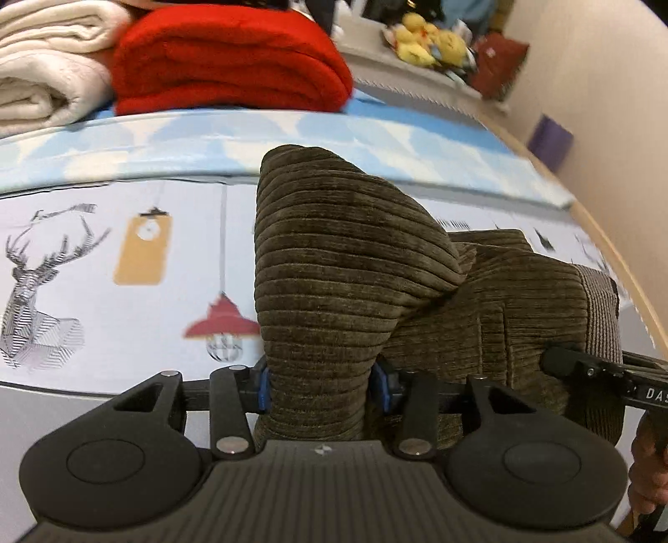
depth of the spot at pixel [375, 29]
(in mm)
1405
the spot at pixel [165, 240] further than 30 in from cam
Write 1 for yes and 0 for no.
0
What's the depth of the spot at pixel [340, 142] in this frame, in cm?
60.0
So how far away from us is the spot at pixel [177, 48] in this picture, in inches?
17.4
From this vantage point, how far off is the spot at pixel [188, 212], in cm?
37.9
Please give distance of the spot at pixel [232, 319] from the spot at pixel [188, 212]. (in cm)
17.7
